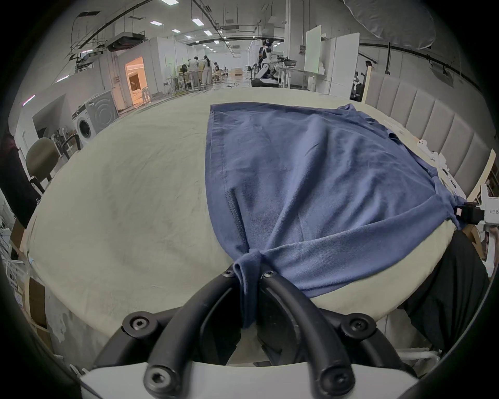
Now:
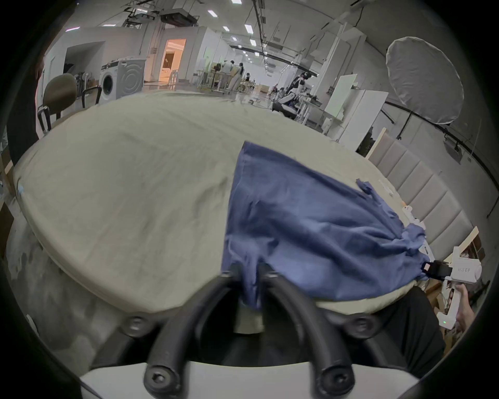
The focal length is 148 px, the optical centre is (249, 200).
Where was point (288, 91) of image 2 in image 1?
[260, 64]
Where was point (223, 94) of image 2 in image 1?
[200, 91]
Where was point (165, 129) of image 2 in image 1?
[135, 145]
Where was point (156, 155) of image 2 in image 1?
[127, 175]
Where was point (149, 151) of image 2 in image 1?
[121, 173]
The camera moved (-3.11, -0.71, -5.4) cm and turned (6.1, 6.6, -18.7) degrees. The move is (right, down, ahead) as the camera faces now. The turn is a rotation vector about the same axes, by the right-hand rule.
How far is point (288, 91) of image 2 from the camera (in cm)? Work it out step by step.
Same point in image 1: (260, 64)
Lens distortion: too large to triangulate
Depth ≈ 325.6 cm
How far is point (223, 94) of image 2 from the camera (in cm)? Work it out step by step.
Same point in image 1: (200, 91)
Lens distortion: too large to triangulate
Depth ≈ 415.7 cm
